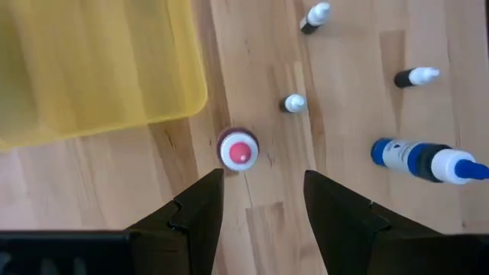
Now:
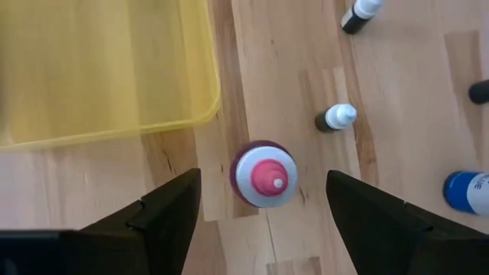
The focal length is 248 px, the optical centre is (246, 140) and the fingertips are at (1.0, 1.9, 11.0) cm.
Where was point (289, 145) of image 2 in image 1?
[259, 123]
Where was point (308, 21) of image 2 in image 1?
[273, 24]
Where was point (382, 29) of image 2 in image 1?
[332, 30]
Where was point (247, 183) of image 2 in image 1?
[227, 157]
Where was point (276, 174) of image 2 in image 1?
[247, 151]
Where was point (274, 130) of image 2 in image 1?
[248, 112]
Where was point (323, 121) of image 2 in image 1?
[284, 106]
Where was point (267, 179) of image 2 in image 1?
[241, 155]
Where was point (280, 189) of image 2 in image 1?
[251, 159]
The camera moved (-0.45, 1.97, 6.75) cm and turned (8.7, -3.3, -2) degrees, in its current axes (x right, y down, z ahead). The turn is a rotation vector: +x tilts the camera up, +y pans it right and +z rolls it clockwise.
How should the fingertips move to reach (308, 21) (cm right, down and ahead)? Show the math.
Match in image 1: (273, 24)
Lens distortion: small
Corrected for the turn = (273, 24) rotated by (-8.7, 3.3, 2) degrees = (289, 68)
Parallax in y = 68 - 21 = 47 px
Pixels from centre = 68 - 140 = -72 px
Depth = (focal length × move down - pixels from centre × move ahead) / parallax = (248 × 1.97 - (-72) × 6.75) / 47 = (488.56 - (-486)) / 47 = 974.56 / 47 = 20.7 cm
Right of the camera = (x - centre x) × depth / focal length = (308 - 246) × 20.7 / 248 = 5.2 cm
Down from the camera = (y - centre y) × depth / focal length = (21 - 140) × 20.7 / 248 = -9.9 cm
From the fingertips = (right, down, depth) - fingertips = (5.2, -9.9, 20.7) - (1.0, 1.9, 11.0) = (4.2, -11.8, 9.7) cm
Between the fingers? no
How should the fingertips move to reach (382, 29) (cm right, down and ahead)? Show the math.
Match in image 1: (332, 30)
Lens distortion: small
Corrected for the turn = (332, 30) rotated by (-8.7, 3.3, 2) degrees = (346, 74)
Parallax in y = 74 - 29 = 45 px
Pixels from centre = 74 - 140 = -66 px
Depth = (focal length × move down - pixels from centre × move ahead) / parallax = (248 × 1.97 - (-66) × 6.75) / 45 = (488.56 - (-445.5)) / 45 = 934.06 / 45 = 20.8 cm
Right of the camera = (x - centre x) × depth / focal length = (382 - 246) × 20.8 / 248 = 11.4 cm
Down from the camera = (y - centre y) × depth / focal length = (29 - 140) × 20.8 / 248 = -9.3 cm
From the fingertips = (right, down, depth) - fingertips = (11.4, -9.3, 20.8) - (1.0, 1.9, 11.0) = (10.4, -11.2, 9.8) cm
Between the fingers? no
